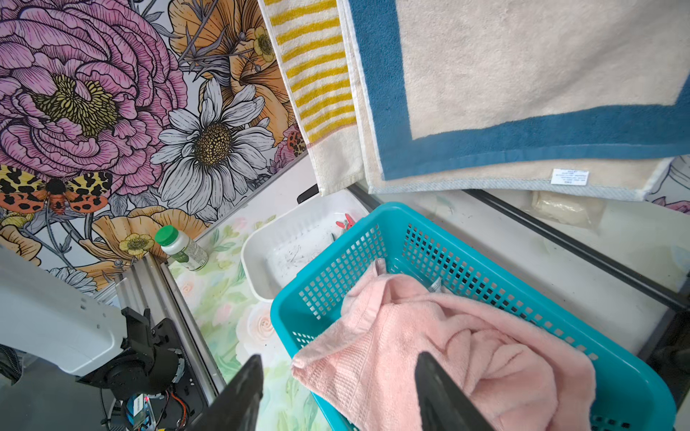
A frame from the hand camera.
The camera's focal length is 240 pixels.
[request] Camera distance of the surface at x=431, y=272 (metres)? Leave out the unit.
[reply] 0.395
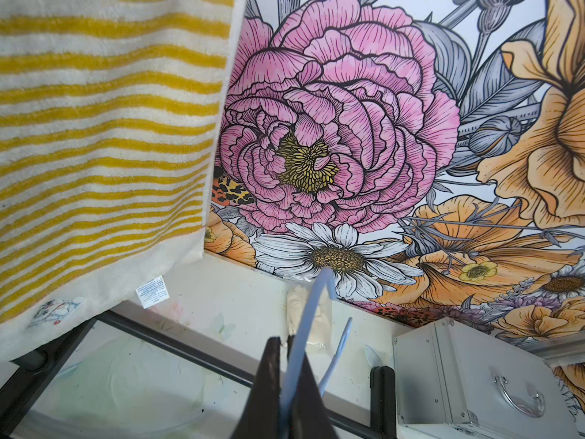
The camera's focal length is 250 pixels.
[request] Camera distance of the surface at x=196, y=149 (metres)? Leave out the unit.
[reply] 0.212
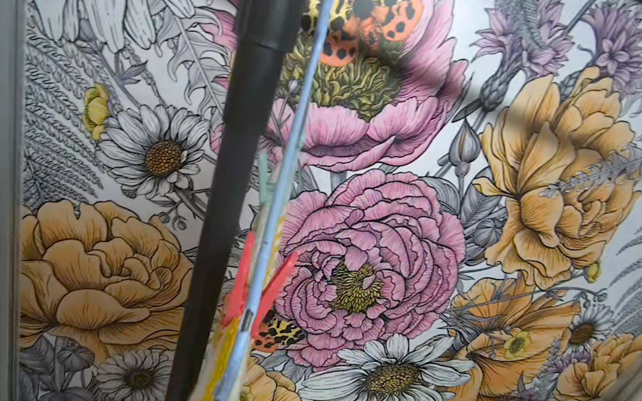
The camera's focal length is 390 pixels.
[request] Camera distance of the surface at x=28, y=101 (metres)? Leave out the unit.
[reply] 0.437
